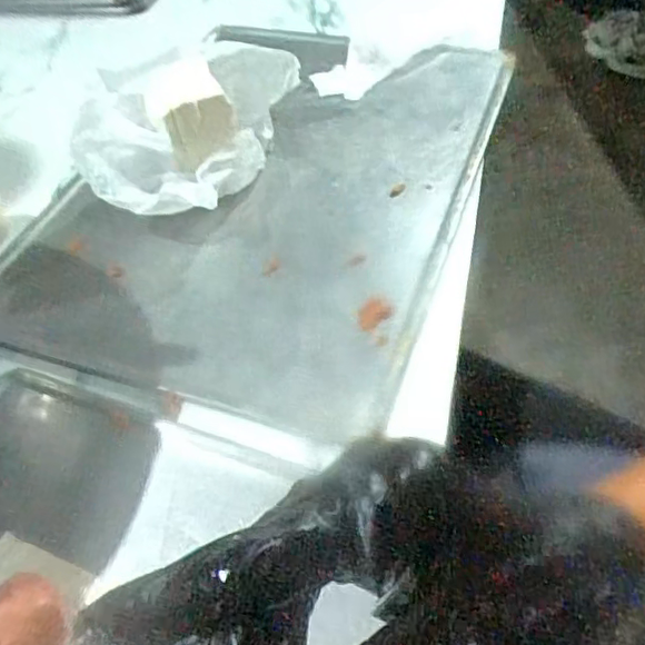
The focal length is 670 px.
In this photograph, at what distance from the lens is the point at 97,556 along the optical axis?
0.375 meters

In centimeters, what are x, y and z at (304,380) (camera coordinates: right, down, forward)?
(-1.2, 3.7, 42.8)

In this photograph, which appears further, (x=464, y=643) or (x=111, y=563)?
(x=111, y=563)

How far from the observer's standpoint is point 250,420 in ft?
1.358

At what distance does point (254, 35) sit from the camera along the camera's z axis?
2.390ft

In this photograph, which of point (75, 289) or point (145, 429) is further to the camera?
point (75, 289)

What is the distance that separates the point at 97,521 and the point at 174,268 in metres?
0.194

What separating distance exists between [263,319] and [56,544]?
18.8 centimetres

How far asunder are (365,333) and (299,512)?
0.284 metres

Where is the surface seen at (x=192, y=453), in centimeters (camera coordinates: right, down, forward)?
(-7.8, 7.9, 40.5)

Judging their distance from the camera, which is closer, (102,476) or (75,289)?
(102,476)

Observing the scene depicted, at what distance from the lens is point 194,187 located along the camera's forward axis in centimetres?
48.1

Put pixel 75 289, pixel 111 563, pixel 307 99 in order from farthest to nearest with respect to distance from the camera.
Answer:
pixel 307 99
pixel 75 289
pixel 111 563

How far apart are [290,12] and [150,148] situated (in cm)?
34.1

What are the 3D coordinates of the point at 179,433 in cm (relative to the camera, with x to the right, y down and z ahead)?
(-8.8, 6.8, 41.5)

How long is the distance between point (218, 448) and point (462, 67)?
1.430ft

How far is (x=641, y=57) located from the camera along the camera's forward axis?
5.444 feet

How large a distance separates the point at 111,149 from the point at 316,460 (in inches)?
11.21

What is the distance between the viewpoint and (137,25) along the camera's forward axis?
32.66 inches

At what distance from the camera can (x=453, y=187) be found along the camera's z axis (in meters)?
0.533

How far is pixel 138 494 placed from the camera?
39.5 cm

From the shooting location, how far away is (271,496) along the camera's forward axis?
0.377 meters

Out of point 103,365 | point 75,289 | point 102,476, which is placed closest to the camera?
point 102,476
